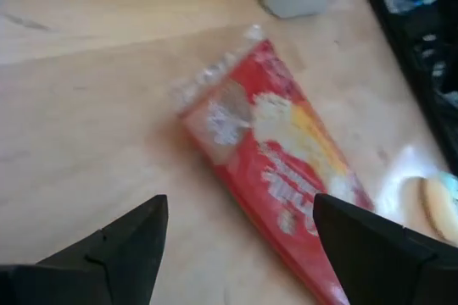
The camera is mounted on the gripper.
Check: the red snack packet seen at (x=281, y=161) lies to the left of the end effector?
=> nope
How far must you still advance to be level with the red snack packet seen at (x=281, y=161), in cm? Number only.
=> 3.7
